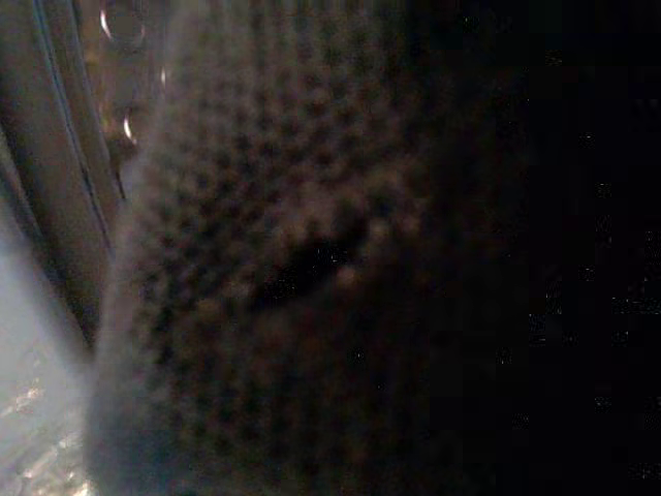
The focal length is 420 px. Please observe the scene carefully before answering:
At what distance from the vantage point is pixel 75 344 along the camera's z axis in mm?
175

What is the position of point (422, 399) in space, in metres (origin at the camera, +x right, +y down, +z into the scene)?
(0.014, 0.024, 0.063)

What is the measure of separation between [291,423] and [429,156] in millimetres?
48

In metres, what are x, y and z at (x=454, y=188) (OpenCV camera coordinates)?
(0.019, -0.008, 0.064)

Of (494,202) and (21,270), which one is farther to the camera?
(21,270)

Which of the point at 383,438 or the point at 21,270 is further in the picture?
the point at 21,270

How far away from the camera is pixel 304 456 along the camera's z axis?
65mm

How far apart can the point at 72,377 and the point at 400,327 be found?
0.521ft

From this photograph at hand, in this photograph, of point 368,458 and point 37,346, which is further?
point 37,346

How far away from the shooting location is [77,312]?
0.18m

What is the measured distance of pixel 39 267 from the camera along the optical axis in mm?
169

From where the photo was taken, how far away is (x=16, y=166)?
0.16m

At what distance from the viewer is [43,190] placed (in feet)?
0.56

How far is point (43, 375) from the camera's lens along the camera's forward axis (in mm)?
158

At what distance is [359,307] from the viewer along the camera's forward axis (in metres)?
0.07

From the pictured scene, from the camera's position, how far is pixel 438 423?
61 millimetres

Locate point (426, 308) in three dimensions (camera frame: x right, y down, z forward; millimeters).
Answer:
(15, 10, 65)

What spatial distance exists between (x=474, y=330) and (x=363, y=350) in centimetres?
1.8

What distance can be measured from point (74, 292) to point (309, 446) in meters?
0.16

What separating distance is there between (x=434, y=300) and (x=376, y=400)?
1.8cm
